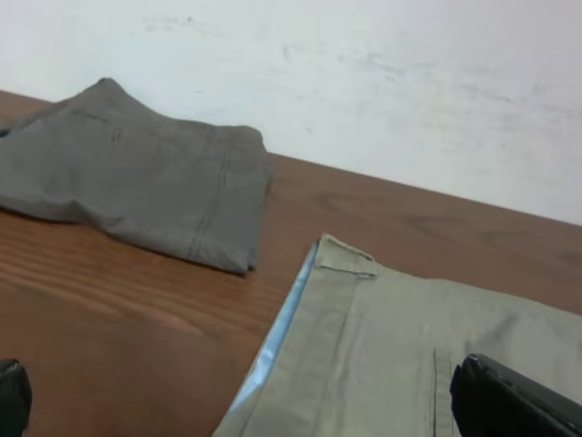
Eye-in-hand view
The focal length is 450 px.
1. depth of the point at 328,303
37.7cm
2. How far does the point at 469,115 lie from the point of view of this shot?
57.1cm
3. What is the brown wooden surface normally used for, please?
Putting things on
4. Do you think the point at 176,180 or the white wall at 420,68 is closer to the camera?
The point at 176,180
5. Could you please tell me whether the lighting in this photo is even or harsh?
The lighting is soft and fairly even, with no harsh shadows.
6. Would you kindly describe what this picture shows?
Two pieces of greyish fabric, which look like garments, lie on a brown wooden surface beside a scuffed white wall, with dark gripper parts at the lower edges.
7. The point at 380,219 vs the folded grey-olive garment at 115,173: is the first one nearer the camera? (yes/no)
No
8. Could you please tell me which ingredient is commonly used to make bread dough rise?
Yeast
